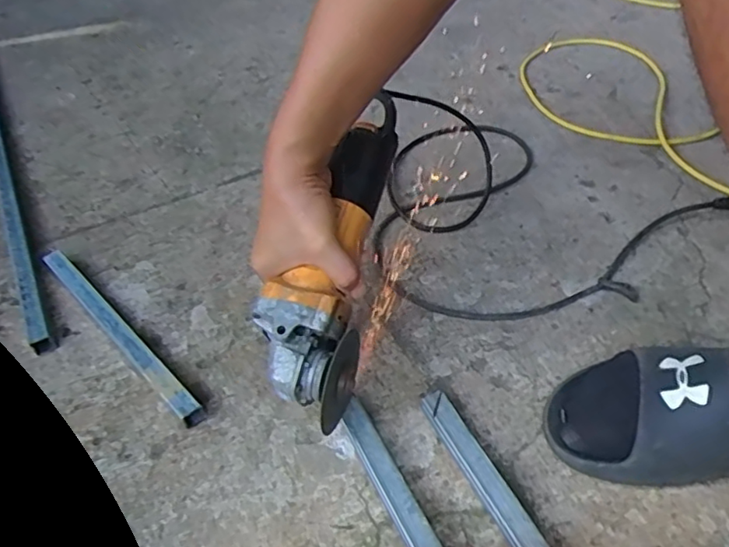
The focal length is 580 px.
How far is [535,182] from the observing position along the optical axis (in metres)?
0.724

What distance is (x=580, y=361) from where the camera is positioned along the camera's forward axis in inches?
21.21

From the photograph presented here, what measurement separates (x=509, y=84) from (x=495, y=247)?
36.8 centimetres

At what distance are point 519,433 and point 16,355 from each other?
48.8 centimetres

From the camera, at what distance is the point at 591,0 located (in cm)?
109.3

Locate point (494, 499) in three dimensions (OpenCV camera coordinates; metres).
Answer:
(0.096, 0.167, 0.426)

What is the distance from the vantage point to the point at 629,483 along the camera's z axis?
439mm

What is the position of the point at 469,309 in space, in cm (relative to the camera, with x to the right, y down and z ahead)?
(10.6, 3.6, 58.9)

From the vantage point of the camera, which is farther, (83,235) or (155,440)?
(83,235)

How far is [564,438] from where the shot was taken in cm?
46.1

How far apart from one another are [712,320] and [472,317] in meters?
0.226

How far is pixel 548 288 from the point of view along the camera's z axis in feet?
1.985

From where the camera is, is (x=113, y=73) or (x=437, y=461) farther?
(x=113, y=73)

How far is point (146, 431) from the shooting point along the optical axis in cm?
50.6

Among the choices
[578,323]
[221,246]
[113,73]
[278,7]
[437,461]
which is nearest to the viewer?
[437,461]

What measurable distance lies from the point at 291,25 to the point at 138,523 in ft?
3.061

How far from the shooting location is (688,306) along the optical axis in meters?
0.575

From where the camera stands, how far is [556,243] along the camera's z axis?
2.132ft

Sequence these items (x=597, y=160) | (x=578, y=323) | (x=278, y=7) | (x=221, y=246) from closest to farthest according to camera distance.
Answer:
1. (x=578, y=323)
2. (x=221, y=246)
3. (x=597, y=160)
4. (x=278, y=7)

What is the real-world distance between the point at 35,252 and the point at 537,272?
58.1 centimetres

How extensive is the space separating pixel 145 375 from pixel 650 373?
0.431 metres

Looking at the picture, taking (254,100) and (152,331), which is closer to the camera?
(152,331)

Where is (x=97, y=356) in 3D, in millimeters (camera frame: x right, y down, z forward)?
(-262, 82, 565)
